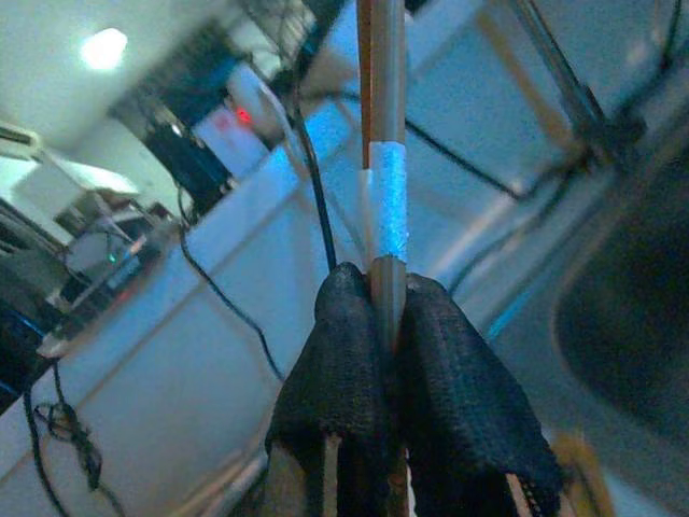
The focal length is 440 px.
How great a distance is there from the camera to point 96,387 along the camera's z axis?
1.197 ft

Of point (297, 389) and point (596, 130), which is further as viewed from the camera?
point (596, 130)

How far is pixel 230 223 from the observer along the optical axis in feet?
1.210

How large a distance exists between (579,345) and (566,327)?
16mm

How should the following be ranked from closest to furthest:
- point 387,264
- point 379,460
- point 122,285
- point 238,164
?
point 379,460 < point 387,264 < point 122,285 < point 238,164

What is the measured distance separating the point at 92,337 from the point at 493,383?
376 mm

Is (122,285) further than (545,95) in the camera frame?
No

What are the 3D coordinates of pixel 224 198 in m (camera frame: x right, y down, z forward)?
(-0.106, -0.054, 0.367)

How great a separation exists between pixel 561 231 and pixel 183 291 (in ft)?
1.159

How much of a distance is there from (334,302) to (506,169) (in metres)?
0.416

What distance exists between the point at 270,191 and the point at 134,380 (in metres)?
0.204

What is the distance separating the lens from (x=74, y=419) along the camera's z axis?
334mm

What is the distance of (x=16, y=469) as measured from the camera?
0.362 metres

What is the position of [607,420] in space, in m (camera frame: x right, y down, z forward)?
(0.161, 0.098, 0.272)

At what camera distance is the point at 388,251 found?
0.085 meters

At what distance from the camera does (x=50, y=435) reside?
0.361m

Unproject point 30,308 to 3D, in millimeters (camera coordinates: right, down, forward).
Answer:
(-282, 40, 382)

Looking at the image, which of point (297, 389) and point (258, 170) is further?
point (258, 170)

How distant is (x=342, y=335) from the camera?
0.070 metres

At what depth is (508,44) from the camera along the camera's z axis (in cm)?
41.8

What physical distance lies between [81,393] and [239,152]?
25.1cm

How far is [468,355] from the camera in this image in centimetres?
6.7

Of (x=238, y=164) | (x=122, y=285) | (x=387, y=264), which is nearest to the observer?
(x=387, y=264)
